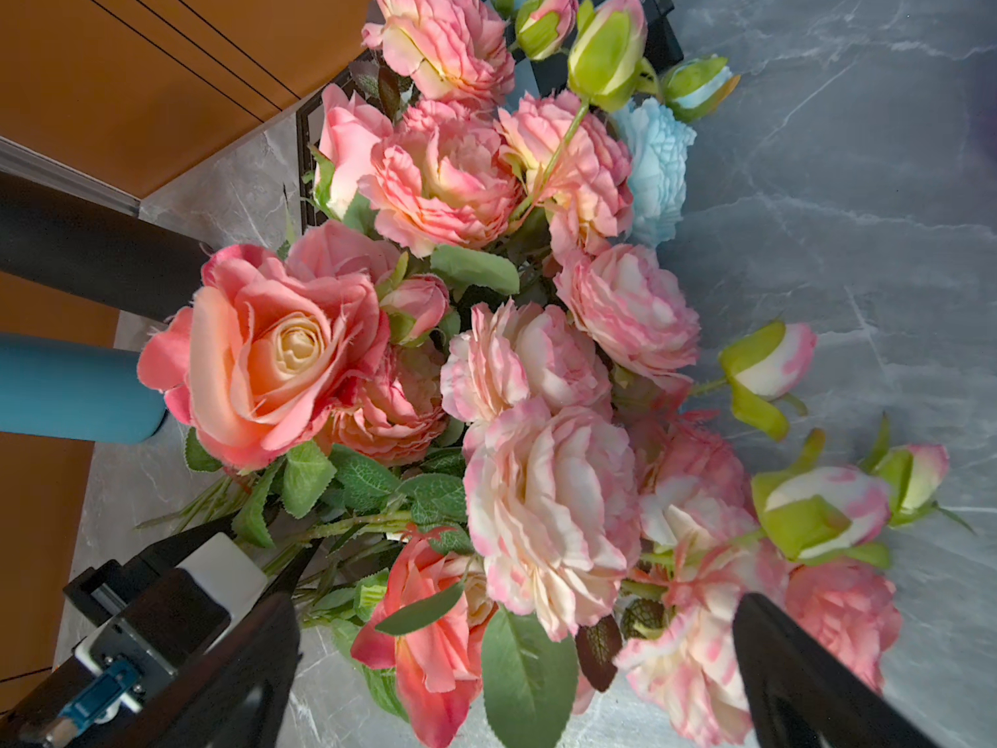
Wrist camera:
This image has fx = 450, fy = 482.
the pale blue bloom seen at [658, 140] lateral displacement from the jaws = right by 6cm
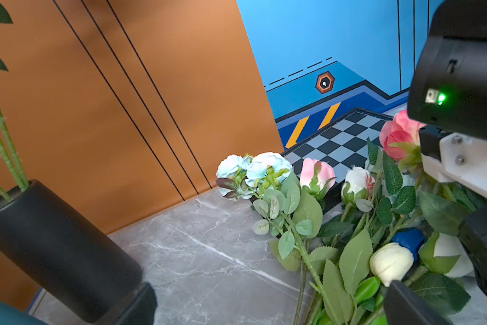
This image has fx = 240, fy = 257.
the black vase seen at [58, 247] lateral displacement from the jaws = left by 27cm
